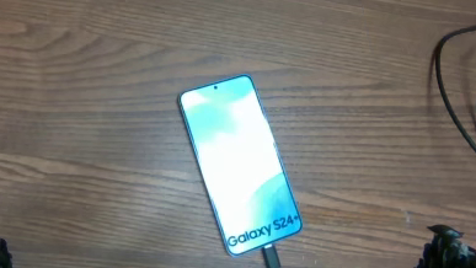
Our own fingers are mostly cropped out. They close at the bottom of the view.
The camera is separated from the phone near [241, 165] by 0.373 meters.
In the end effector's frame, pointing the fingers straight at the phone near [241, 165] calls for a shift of 0.034 meters to the right and 0.131 meters down.
